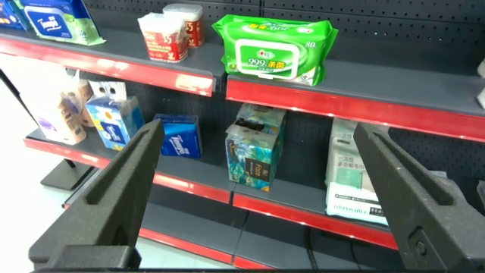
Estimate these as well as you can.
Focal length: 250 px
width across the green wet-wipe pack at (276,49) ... 10.8 cm
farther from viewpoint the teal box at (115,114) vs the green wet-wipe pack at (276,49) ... the teal box
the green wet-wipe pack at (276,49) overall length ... 18.1 cm
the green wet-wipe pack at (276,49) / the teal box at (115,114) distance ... 53.2 cm
